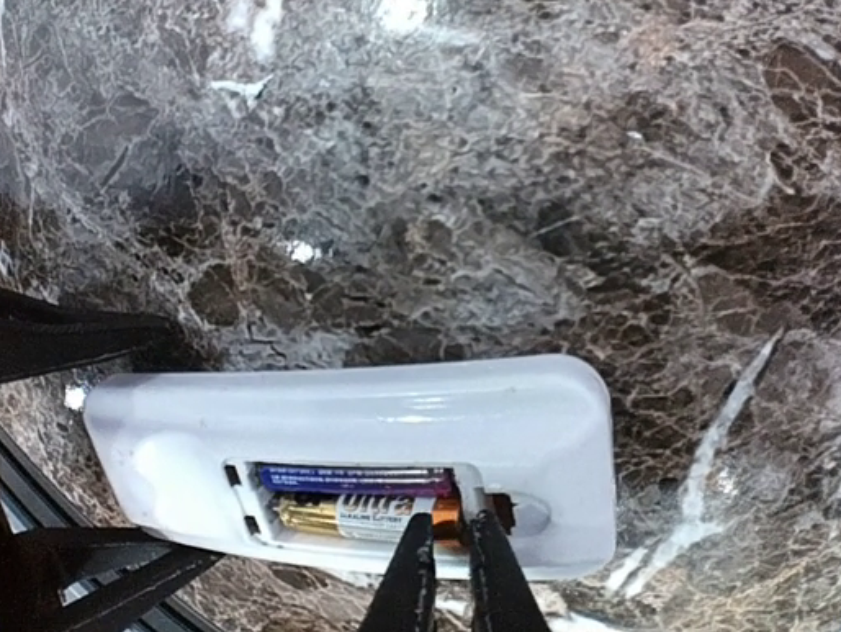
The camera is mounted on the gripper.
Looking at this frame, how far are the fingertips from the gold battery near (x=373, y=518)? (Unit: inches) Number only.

0.7

